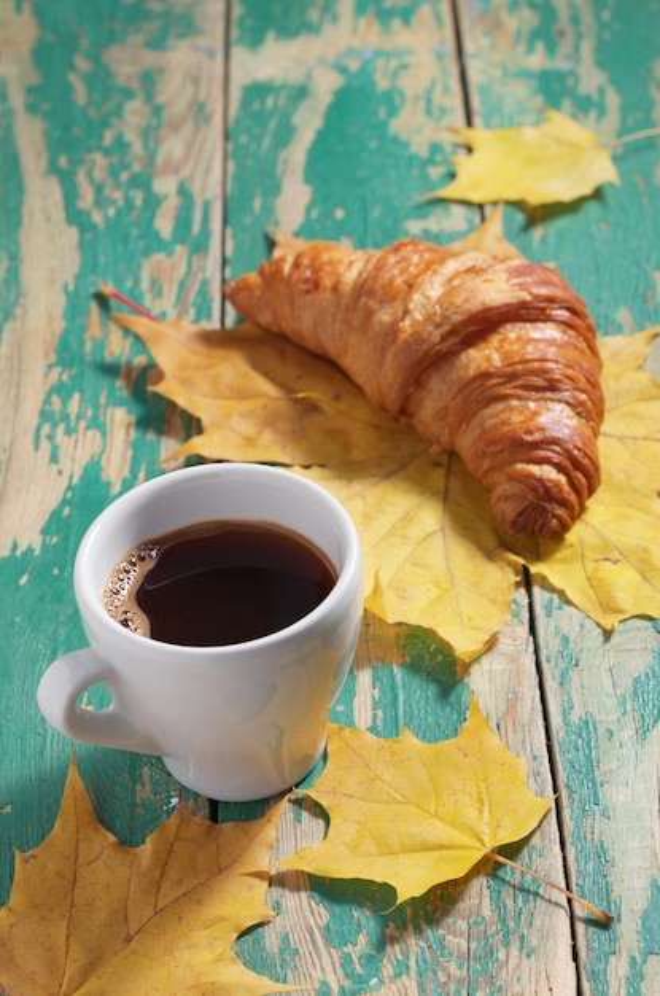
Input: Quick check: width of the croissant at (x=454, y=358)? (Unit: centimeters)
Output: 7.1 centimeters
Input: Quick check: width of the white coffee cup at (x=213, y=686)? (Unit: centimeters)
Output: 7.9 centimeters
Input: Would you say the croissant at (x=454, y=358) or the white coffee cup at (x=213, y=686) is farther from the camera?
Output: the croissant
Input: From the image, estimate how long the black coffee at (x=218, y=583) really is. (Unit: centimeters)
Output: 6.9 centimeters
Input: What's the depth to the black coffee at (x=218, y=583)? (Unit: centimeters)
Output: 57.3 centimeters
